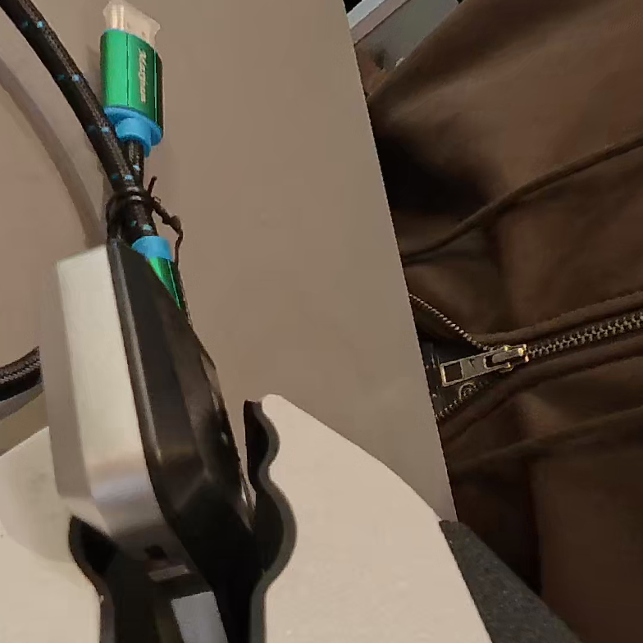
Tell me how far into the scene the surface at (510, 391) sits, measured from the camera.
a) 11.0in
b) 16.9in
a
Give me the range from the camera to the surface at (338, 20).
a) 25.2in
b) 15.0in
b
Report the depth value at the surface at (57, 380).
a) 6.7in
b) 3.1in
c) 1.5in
b
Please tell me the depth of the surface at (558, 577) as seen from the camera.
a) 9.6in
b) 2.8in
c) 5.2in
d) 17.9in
a
